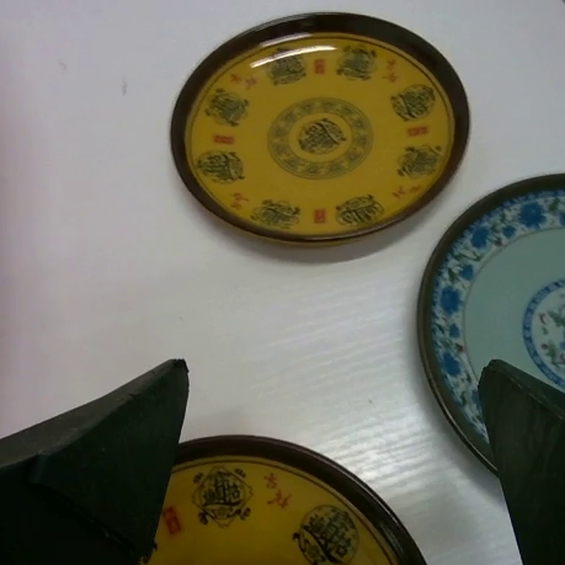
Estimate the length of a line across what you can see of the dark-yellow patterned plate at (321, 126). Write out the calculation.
Actual span ≈ 15.0 cm
Edge pixels: (171, 128), (468, 128)
Span in the image = 468 - 171 = 297 px
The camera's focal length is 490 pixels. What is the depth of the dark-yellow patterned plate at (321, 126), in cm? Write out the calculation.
Distance = focal length · actual span / span in the image = 490 · 15.0 / 297 = 24.7 cm
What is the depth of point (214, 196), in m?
0.23
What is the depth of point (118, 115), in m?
0.26
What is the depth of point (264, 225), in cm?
22.6
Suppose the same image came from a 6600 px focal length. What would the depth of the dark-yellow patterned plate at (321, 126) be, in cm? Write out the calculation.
Distance = focal length · actual span / span in the image = 6600 · 15.0 / 297 = 333.3 cm
